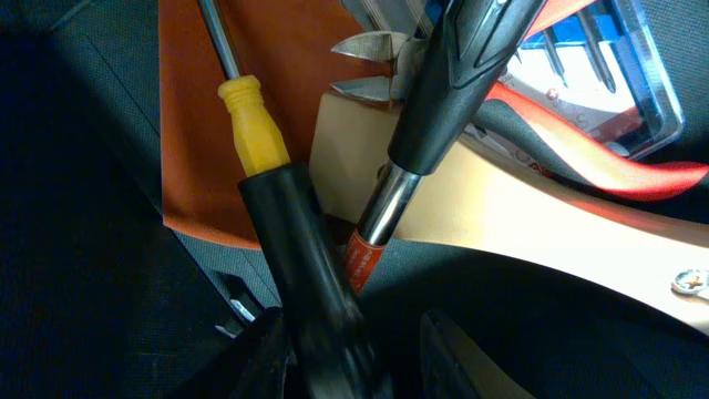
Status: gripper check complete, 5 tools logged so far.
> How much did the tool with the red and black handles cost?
I can't tell its price from a photo.
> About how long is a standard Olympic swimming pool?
An Olympic swimming pool is 50 metres long.
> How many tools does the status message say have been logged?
5 tools
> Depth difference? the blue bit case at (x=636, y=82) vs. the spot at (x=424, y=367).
0.8 inches
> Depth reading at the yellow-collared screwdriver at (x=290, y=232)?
3.3 inches
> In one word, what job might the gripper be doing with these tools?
Sorting
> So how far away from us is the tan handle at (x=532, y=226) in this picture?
3.5 inches
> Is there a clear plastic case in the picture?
Yes, at the top right.
